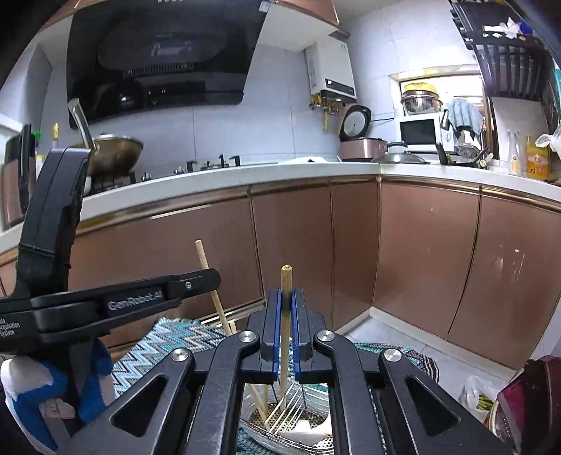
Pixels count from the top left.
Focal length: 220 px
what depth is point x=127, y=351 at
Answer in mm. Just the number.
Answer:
412
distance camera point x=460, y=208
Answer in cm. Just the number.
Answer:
57.3
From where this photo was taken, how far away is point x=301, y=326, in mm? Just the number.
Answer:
84
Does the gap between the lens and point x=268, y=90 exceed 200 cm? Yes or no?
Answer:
No.
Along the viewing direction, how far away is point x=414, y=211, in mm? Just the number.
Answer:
747
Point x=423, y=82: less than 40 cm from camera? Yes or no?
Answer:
No.
